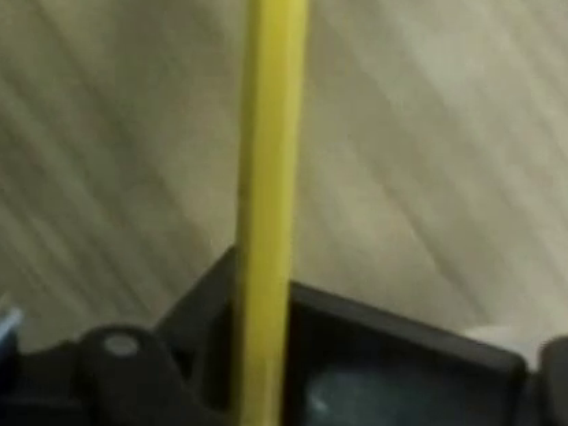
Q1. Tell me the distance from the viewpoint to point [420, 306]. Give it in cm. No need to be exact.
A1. Around 19 centimetres.

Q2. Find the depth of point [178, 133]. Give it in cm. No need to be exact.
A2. The camera is 17 centimetres from point [178, 133].

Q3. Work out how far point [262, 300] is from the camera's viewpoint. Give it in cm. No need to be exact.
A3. Maybe 14 centimetres.

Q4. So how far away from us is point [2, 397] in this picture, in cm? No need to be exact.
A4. Approximately 12 centimetres.

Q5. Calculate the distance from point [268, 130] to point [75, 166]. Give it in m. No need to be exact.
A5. ~0.05 metres

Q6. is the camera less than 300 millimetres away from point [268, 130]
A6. Yes

